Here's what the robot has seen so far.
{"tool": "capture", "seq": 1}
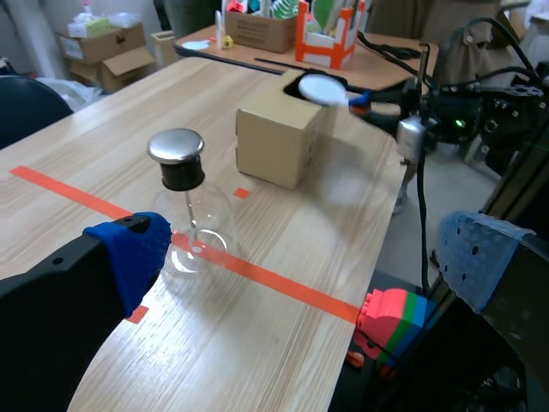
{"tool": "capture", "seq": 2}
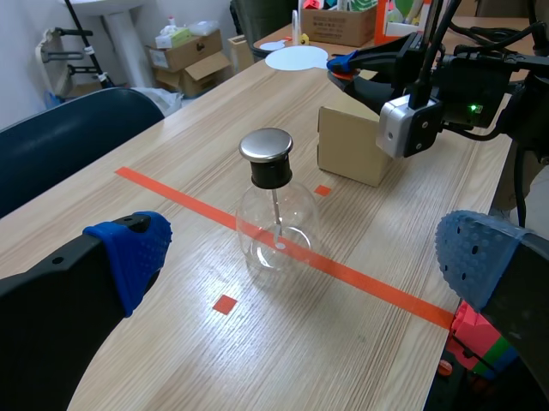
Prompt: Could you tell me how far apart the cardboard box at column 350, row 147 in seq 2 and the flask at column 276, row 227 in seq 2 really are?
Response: 184 mm

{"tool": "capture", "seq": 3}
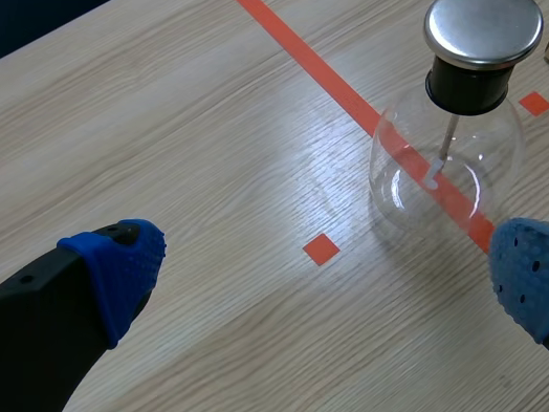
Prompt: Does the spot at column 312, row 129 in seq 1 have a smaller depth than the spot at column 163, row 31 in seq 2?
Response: Yes

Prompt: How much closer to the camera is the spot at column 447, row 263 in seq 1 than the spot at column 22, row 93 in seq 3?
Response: 331 mm

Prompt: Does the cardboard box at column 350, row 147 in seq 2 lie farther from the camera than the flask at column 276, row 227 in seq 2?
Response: Yes

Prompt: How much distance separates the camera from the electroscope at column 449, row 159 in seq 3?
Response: 236 mm

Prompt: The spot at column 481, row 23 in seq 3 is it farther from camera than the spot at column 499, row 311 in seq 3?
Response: No

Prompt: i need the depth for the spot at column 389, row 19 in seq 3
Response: 397 mm

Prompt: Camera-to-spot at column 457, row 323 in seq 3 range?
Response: 264 mm

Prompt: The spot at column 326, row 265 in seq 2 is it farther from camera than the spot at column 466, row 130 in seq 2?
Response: Yes

